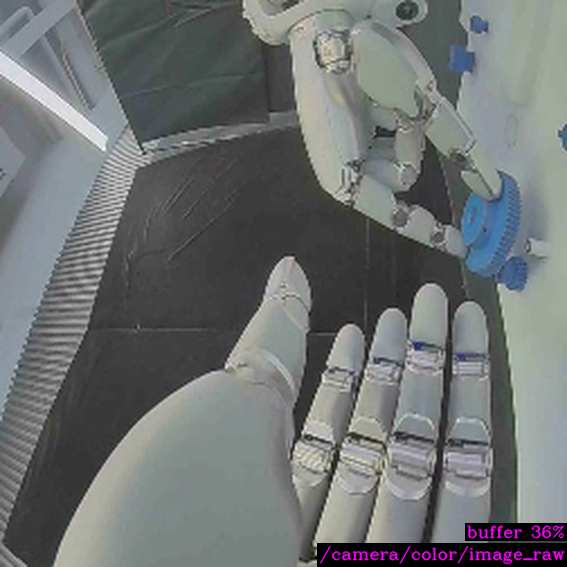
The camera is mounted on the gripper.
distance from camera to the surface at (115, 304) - 110 centimeters
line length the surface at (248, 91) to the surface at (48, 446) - 137 centimeters
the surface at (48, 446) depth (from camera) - 82 centimeters
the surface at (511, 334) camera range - 21 centimeters
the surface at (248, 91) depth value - 123 centimeters
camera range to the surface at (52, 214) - 169 centimeters
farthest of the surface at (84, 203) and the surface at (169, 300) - The surface at (84, 203)
